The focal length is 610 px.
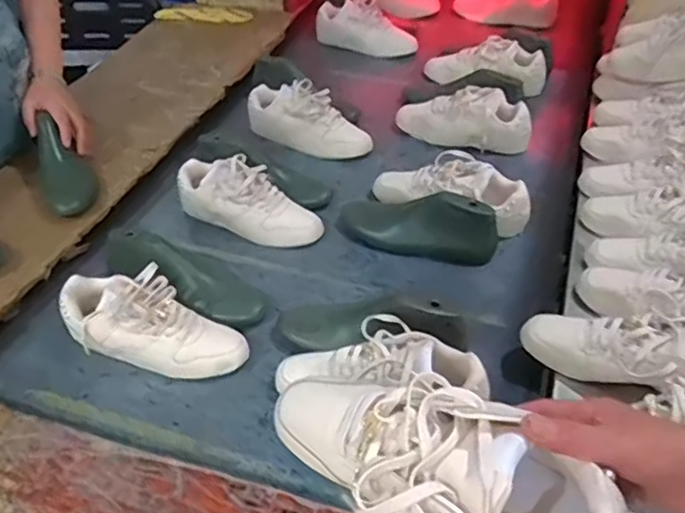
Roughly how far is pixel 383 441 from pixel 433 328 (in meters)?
0.403

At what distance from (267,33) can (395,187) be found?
32.21 inches

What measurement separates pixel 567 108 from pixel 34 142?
4.259ft

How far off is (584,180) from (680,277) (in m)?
0.338

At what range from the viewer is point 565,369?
0.798m

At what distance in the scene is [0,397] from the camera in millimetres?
807

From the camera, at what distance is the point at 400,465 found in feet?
1.314

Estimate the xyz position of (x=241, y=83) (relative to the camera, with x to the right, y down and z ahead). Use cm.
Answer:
(-24.5, -42.2, 148.8)

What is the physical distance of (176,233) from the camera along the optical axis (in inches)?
42.37

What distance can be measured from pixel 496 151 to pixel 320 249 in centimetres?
49.0

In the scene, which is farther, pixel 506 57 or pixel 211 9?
pixel 211 9

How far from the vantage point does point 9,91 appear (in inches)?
41.61

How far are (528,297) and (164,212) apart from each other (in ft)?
2.164

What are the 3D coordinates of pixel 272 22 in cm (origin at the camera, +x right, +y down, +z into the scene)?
(-20.0, -66.8, 174.3)

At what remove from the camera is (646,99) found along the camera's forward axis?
1.345 m

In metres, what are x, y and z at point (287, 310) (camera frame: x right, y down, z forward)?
(-0.085, 0.084, 0.947)

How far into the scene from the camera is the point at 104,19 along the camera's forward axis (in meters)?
1.864

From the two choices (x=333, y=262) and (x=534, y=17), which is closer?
(x=333, y=262)

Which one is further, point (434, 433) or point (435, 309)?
point (435, 309)

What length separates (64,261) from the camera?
3.349 feet

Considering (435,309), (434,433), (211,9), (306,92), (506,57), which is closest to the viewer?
(434,433)

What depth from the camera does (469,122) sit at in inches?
50.07

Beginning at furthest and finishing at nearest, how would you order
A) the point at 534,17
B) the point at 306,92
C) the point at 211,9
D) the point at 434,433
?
the point at 534,17, the point at 211,9, the point at 306,92, the point at 434,433
